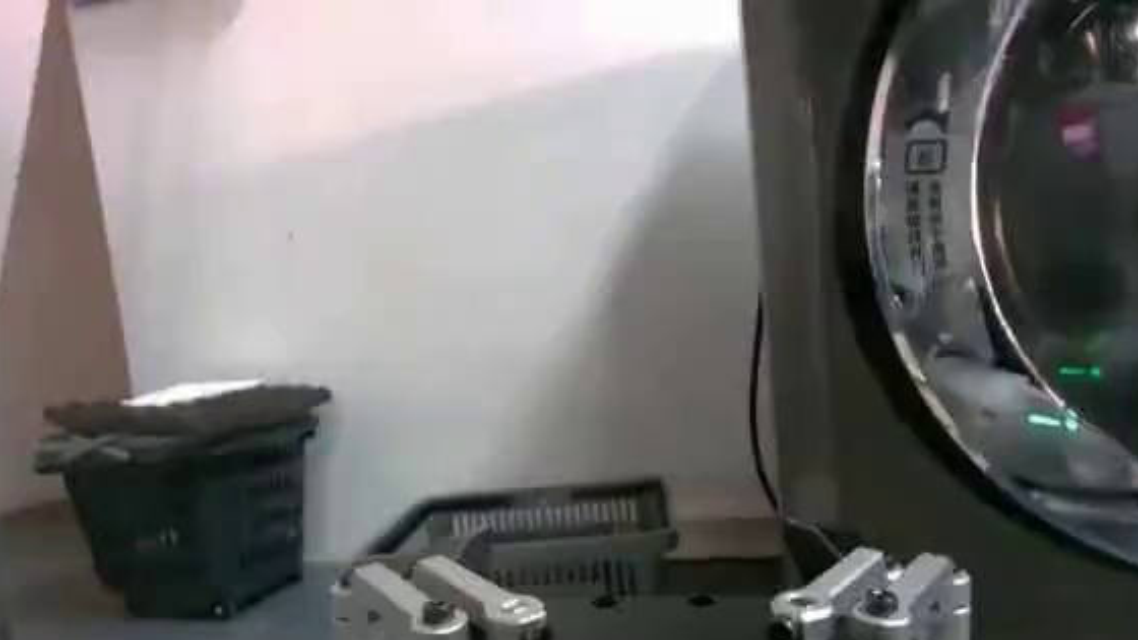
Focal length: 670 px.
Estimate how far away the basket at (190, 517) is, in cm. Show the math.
Actual size ≈ 41.6 cm
Edge pixels: (92, 551), (301, 512)
Apparent size = √((301 − 92)² + (551 − 512)²) = 213 px
Depth = focal length × actual size ÷ apparent size = 670 × 41.6 ÷ 213 = 130.9 cm
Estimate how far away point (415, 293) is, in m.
1.447
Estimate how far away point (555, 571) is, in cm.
86.0
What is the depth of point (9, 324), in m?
2.516
